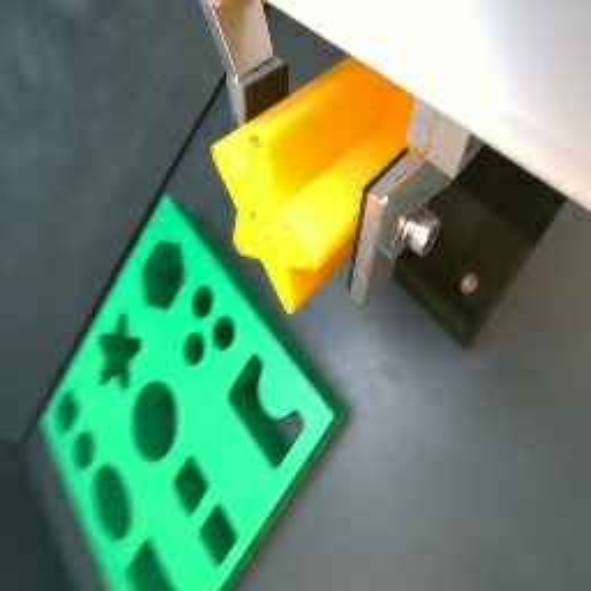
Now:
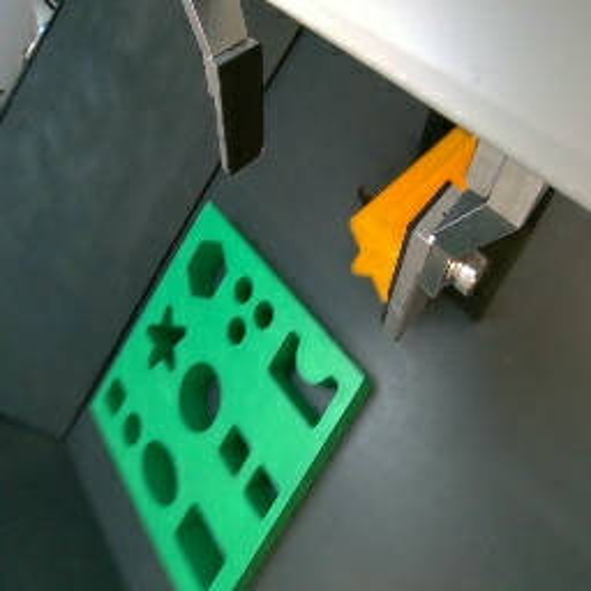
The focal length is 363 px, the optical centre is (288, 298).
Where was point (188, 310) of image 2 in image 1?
[143, 320]
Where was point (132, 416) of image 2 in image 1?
[84, 436]
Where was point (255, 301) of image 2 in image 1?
[214, 316]
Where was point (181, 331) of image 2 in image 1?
[135, 344]
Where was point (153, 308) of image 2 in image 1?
[108, 313]
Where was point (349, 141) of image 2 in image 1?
hidden
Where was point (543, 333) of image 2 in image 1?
[542, 367]
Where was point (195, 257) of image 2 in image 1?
[150, 260]
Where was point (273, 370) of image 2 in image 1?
[234, 396]
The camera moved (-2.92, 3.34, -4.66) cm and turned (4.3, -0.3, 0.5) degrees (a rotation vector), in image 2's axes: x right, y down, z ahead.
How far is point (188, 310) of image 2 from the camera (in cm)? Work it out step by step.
In image 1: (143, 320)
Lens distortion: small
With the camera's turn undone = (143, 320) rotated by (-4.3, 0.3, -0.5) degrees = (144, 349)
Disparity in x = 144 − 188 = -44 px
Pixels from centre = 144 − 288 = -144 px
Depth = (focal length × move right − pixels from centre × move ahead) ÷ disparity = (363 × (-2.92) − (-144) × (-4.66)) ÷ (-44) = (-1059.96 − 671.04) ÷ (-44) = -1731 ÷ (-44) = 39.3 cm
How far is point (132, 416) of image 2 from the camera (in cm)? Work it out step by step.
In image 1: (84, 436)
Lens distortion: small, but non-square pixels can throw off triangulation
Depth by eye ≈ 40.4 cm
